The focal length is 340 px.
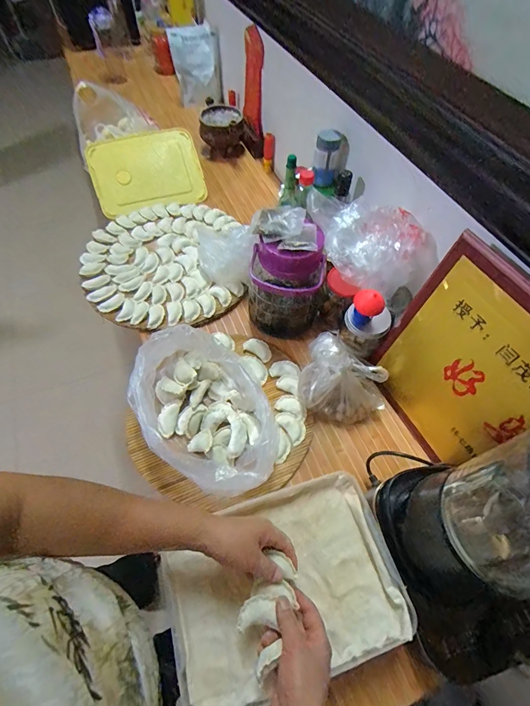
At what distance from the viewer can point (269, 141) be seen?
1071 mm

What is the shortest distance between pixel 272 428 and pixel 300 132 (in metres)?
1.032

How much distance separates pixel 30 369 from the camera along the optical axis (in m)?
1.664

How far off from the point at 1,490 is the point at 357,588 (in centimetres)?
45.8

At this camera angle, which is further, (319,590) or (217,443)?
(217,443)

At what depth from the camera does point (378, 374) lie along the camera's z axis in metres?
0.670

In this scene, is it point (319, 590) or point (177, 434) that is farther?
point (177, 434)

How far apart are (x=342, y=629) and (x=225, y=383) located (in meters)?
0.429

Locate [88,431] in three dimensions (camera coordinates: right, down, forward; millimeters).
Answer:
(-913, 406, 1766)

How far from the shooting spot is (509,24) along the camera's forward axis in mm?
400

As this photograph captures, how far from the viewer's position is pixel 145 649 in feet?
1.318

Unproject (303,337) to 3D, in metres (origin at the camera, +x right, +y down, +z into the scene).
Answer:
(0.091, -0.036, 0.803)

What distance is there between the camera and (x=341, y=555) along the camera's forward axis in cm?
50.0

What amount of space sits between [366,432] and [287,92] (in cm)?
105.4

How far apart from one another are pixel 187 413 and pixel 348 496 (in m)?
0.325

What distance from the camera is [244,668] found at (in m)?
0.429

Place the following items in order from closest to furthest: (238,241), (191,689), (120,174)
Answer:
1. (191,689)
2. (238,241)
3. (120,174)

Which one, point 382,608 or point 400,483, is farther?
point 400,483

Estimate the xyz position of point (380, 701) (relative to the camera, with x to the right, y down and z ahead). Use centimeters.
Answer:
(15.9, 48.0, 46.8)

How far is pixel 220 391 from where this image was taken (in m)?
0.678

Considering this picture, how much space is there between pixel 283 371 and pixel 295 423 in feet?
0.368

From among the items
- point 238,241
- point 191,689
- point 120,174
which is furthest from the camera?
point 120,174

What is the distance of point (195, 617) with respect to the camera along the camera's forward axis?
455mm
